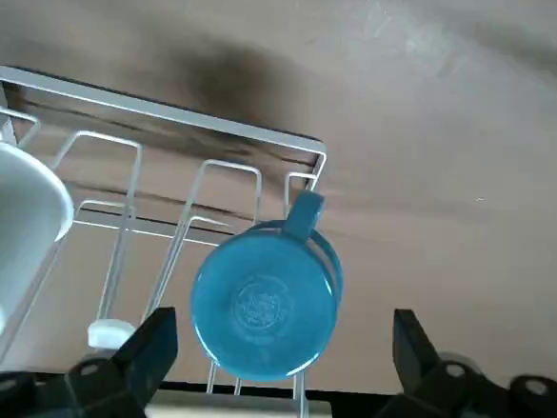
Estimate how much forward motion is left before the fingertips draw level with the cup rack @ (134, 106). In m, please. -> around 0.109 m
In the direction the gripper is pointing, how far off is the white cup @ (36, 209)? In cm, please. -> around 1.3 cm
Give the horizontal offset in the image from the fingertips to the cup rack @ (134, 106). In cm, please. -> 11.2 cm left
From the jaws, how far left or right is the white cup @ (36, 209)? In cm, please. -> 11.4 cm left
